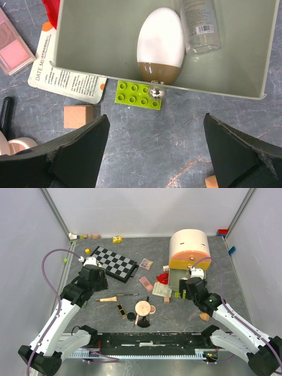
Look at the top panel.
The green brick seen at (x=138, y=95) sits 9.9 centimeters from the gripper's fingertips.
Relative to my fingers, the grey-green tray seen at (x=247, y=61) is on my right.
